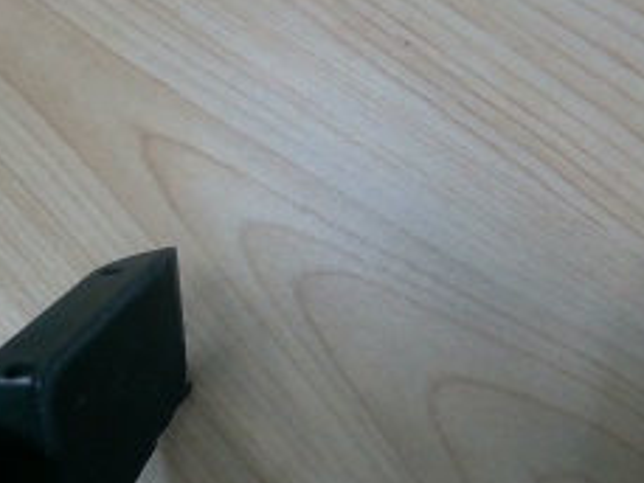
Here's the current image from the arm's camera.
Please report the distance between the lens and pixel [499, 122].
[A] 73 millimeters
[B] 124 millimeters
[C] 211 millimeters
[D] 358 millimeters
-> B
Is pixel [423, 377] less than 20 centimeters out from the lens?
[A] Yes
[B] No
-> A
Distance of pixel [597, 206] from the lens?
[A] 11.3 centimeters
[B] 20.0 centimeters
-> A
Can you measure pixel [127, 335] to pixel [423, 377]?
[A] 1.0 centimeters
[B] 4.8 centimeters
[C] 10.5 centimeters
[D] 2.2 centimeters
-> B
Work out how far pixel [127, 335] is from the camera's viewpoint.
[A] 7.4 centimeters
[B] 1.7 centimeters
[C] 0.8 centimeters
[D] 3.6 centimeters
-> A
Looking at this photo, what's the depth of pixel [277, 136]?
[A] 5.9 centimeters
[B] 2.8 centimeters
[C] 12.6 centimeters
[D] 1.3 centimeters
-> C
